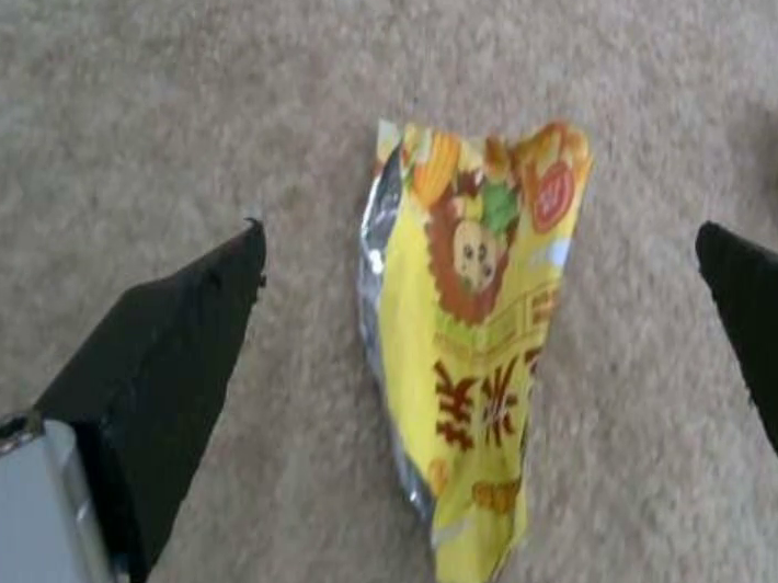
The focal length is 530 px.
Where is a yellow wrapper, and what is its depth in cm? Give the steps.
Location: (475, 345)
Opposite edges: (361, 330), (537, 362)
Span in pixels = √((537 - 361)² + (362 - 330)²) = 179 px
Physical span ≈ 5.3 cm
Distance from the camera = focal length · physical span / span in pixels = 530 · 5.3 / 179 = 15.7 cm
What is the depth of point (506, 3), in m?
0.25
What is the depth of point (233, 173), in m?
0.17
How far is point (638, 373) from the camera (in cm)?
19.9
